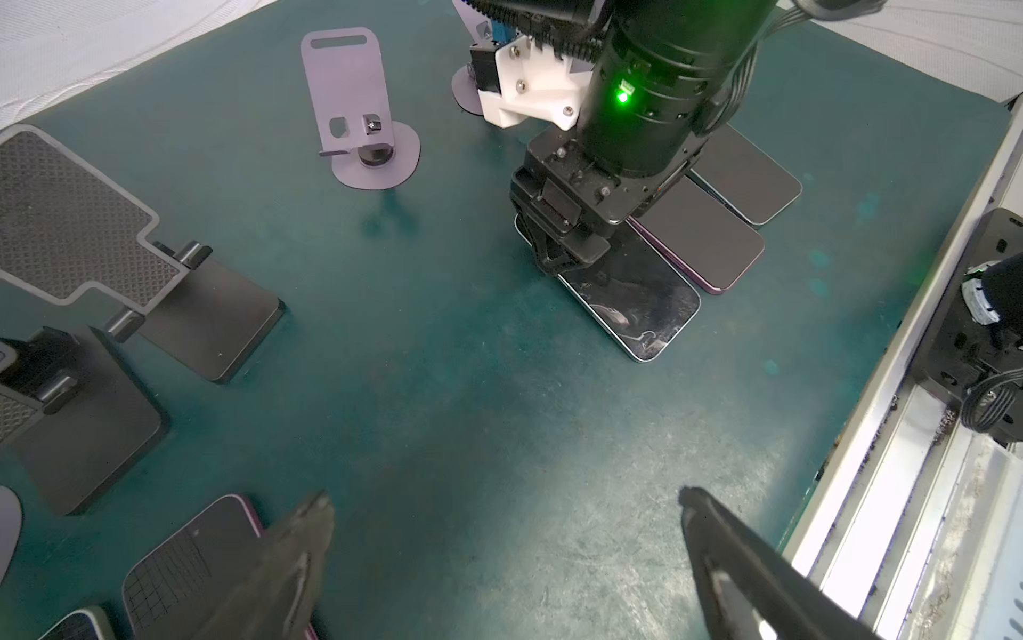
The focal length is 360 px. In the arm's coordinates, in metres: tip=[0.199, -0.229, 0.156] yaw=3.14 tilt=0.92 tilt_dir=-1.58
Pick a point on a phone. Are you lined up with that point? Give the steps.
Phone: pixel (637, 302)
Going straight down, the gripper lands at: (501, 504)
Error right in the picture ≈ 0.110 m
Error up in the picture ≈ 0.133 m
Picture right, in the arm's axes = (cos(yaw), sin(yaw)) = (cos(3.14), sin(3.14)) = (-1.000, 0.002)
Picture up, in the arm's axes = (-sin(yaw), cos(yaw)) = (-0.002, -1.000)
Move = error right · picture right + error up · picture up = 0.110 · (-1.000, 0.002) + 0.133 · (-0.002, -1.000) = (-0.110, -0.133) m
New position = tip + move = (0.199, -0.229) + (-0.110, -0.133) = (0.089, -0.362) m
Distance to move = √((-0.110)² + (-0.133)²) = 0.173 m
Lined up (within 0.02 m)? 0.173 ≥ 0.02, so no
